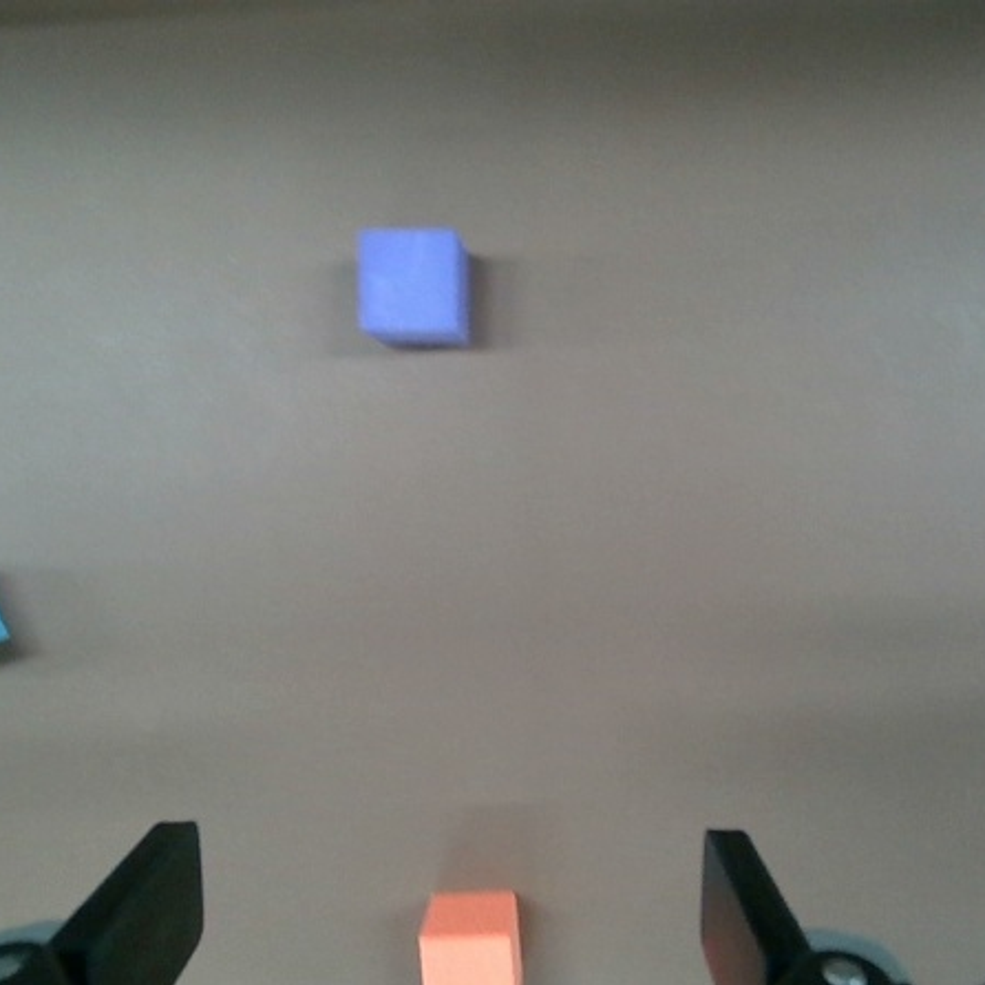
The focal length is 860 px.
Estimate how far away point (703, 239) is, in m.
0.563
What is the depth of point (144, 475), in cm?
59.6
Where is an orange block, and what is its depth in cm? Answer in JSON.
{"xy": [469, 939], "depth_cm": 56.3}
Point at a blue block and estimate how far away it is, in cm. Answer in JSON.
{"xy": [414, 270], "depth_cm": 51.4}
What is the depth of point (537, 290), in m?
0.571
